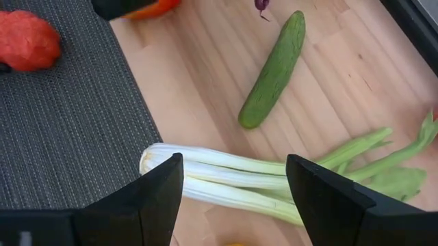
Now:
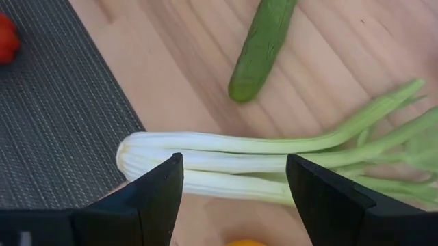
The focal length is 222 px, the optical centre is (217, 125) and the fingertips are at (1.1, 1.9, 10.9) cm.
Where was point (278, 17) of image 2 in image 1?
[285, 66]
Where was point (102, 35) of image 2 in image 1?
[136, 57]
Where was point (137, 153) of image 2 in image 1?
[158, 160]
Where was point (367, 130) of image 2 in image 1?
[346, 163]
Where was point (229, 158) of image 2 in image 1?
[233, 173]
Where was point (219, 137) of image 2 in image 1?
[226, 155]
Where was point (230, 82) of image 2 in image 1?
[240, 111]
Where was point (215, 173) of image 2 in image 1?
[221, 185]
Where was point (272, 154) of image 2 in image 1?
[269, 173]
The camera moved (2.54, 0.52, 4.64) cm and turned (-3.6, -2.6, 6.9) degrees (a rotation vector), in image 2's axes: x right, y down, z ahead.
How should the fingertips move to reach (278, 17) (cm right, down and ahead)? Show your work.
In image 1: (285, 66)
Lens distortion: small
Corrected for the turn = (285, 66) rotated by (3.6, 2.6, -6.9) degrees = (289, 41)
Parallax in y = 41 - 17 = 24 px
Pixels from centre = 41 - 125 = -84 px
Depth = (focal length * move down - pixels from centre * move ahead) / parallax = (222 * 0.52 - (-84) * 4.64) / 24 = (115.44 - (-389.76)) / 24 = 505.2 / 24 = 21.1 cm
Right of the camera = (x - centre x) * depth / focal length = (278 - 217) * 21.1 / 222 = 5.8 cm
Down from the camera = (y - centre y) * depth / focal length = (17 - 125) * 21.1 / 222 = -10.3 cm
From the fingertips = (right, down, depth) - fingertips = (5.8, -10.3, 21.1) - (1.1, 1.9, 10.9) = (4.7, -12.2, 10.2) cm
Between the fingers? no
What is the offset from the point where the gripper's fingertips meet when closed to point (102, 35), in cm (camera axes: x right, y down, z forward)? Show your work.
In image 1: (136, 57)
Lens distortion: small
Corrected for the turn = (136, 57) rotated by (3.6, 2.6, -6.9) degrees = (137, 52)
Parallax in x = 137 - 102 = 35 px
Pixels from centre = 137 - 217 = -80 px
Depth = (focal length * move right - pixels from centre * move ahead) / parallax = (222 * 2.54 - (-80) * 4.64) / 35 = (563.88 - (-371.2)) / 35 = 935.08 / 35 = 26.7 cm
Right of the camera = (x - centre x) * depth / focal length = (102 - 217) * 26.7 / 222 = -13.8 cm
Down from the camera = (y - centre y) * depth / focal length = (35 - 125) * 26.7 / 222 = -10.8 cm
From the fingertips = (right, down, depth) - fingertips = (-13.8, -10.8, 26.7) - (1.1, 1.9, 10.9) = (-14.9, -12.7, 15.8) cm
Between the fingers? no
